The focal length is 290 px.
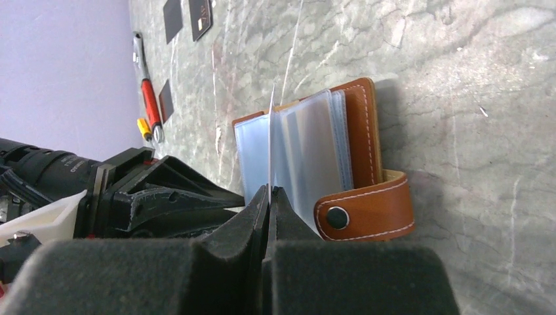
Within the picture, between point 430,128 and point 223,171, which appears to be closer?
point 430,128

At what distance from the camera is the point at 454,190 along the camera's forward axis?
0.366 ft

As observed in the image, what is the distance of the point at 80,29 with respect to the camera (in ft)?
2.095

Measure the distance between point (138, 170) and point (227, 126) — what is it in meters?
0.099

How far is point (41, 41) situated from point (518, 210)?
83.1 cm

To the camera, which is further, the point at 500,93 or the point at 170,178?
the point at 170,178

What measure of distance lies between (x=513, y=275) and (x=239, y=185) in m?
0.216

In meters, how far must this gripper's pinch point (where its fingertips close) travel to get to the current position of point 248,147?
0.039

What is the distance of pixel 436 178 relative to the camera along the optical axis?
0.385ft

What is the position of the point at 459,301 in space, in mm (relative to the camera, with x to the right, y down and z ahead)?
(72, 59, 115)

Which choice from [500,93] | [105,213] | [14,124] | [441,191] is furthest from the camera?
[14,124]

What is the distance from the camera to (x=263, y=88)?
219mm

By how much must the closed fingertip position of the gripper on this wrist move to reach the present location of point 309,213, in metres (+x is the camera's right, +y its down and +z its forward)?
(0.019, 0.010, -0.007)

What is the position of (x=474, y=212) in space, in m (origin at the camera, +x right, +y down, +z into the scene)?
(0.072, 0.021, 0.107)

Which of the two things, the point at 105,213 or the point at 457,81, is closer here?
the point at 457,81

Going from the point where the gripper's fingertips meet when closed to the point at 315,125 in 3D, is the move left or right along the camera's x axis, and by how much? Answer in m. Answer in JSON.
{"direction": "right", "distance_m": 0.020}

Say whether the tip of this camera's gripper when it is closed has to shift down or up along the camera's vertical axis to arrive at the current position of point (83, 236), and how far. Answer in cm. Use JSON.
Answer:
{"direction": "down", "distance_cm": 2.7}

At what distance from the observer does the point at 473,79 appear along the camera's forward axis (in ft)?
0.334

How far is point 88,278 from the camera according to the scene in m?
0.030

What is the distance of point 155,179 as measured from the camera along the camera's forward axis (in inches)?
8.63

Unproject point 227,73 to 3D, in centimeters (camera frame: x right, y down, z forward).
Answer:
(-5.2, -7.7, 26.8)

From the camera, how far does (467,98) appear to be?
0.104m

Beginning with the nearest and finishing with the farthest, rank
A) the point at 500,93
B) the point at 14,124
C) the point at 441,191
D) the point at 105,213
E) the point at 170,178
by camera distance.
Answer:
the point at 500,93 → the point at 441,191 → the point at 105,213 → the point at 170,178 → the point at 14,124

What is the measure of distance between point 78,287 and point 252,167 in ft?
0.477

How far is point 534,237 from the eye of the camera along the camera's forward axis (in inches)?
3.65

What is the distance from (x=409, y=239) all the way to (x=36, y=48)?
801mm

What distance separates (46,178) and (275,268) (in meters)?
0.209
